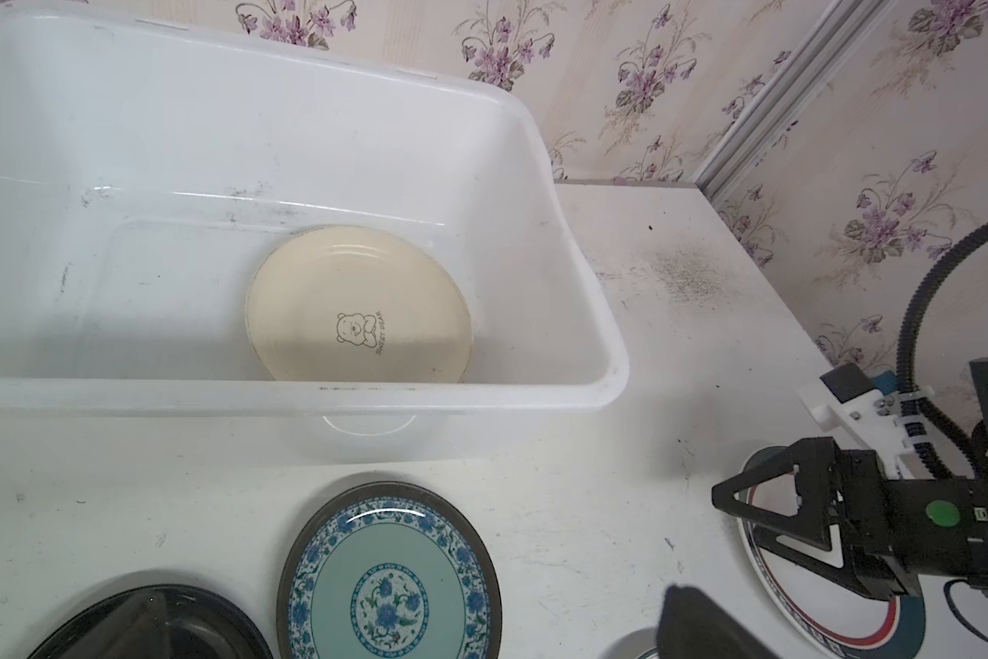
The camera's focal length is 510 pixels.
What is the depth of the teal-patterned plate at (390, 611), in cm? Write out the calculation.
Actual span ≈ 14.9 cm
Edge pixels: (277, 618), (501, 618)
Span in pixels = 501 - 277 = 224 px
Depth = focal length * actual span / span in pixels = 510 * 14.9 / 224 = 33.9 cm
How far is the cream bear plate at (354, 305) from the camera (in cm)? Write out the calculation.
Actual span ≈ 19.5 cm
Edge pixels: (246, 302), (466, 305)
Span in pixels = sqrt((466 - 246)^2 + (305 - 302)^2) = 220 px
Depth = focal length * actual span / span in pixels = 510 * 19.5 / 220 = 45.2 cm
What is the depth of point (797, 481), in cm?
35.0
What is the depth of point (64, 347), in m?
0.386
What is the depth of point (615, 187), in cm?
72.0
